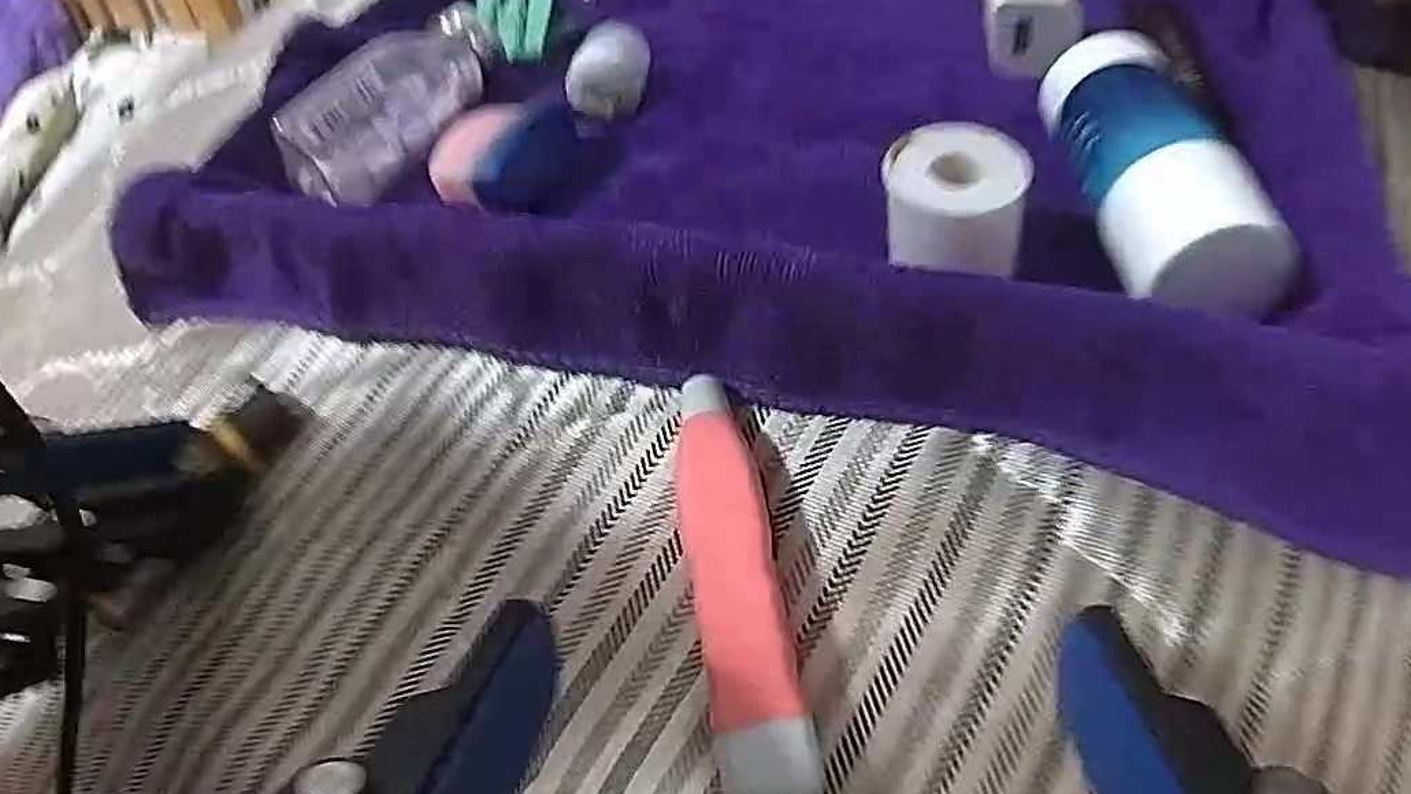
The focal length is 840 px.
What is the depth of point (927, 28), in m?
0.26
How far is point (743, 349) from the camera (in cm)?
16.6
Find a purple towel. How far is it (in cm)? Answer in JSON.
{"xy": [809, 22], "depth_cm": 27.1}
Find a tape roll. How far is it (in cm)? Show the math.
Position in the image: (954, 182)
Endpoints: (886, 190), (1023, 203)
Span in pixels = sqrt((1023 - 886)^2 + (203 - 190)^2) = 138 px
Actual span ≈ 2.8 cm
Distance = focal length * actual span / span in pixels = 840 * 2.8 / 138 = 17.0 cm
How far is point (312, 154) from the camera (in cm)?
21.4
